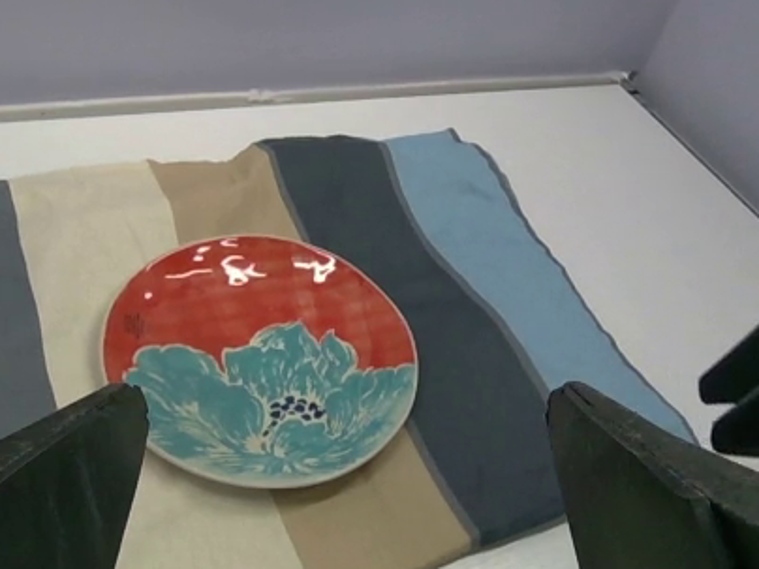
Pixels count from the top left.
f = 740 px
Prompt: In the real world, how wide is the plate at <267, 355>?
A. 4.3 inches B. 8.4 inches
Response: B

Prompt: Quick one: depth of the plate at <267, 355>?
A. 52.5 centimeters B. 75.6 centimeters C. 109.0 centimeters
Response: A

